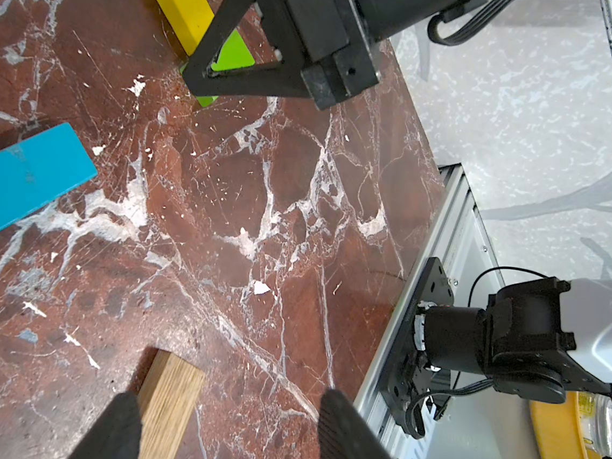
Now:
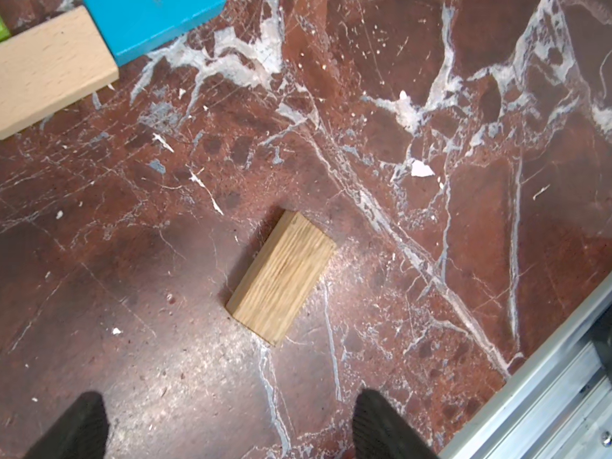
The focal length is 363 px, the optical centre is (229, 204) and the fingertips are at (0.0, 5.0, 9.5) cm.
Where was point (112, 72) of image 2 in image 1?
out of view
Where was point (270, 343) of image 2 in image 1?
out of view
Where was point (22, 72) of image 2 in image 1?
out of view
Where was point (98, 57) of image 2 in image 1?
out of view
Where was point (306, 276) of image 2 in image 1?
[182, 411]
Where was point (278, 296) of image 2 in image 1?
[159, 439]
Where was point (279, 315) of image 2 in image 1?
[161, 458]
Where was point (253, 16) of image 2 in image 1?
[120, 179]
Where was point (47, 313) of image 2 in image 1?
out of view
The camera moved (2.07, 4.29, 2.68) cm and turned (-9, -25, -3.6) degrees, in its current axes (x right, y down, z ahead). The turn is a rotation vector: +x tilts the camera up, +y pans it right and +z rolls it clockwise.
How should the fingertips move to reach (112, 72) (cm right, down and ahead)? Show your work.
Match in image 1: out of view, so can't triangulate
Depth ≈ 16.2 cm
Right of the camera ≈ -5.2 cm
Down from the camera ≈ -5.5 cm
Offset = (right, down, depth) - fingertips = (-5.2, -5.5, 16.2) - (0.0, 5.0, 9.5) = (-5.2, -10.5, 6.7) cm
Is that point where the fingertips would close? no
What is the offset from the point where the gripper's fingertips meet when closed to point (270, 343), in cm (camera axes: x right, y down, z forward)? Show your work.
Match in image 1: out of view, so can't triangulate
Depth ≈ 18.2 cm
Right of the camera ≈ 2.1 cm
Down from the camera ≈ 6.6 cm
Offset = (right, down, depth) - fingertips = (2.1, 6.6, 18.2) - (0.0, 5.0, 9.5) = (2.1, 1.6, 8.7) cm
Is that point where the fingertips would close? no
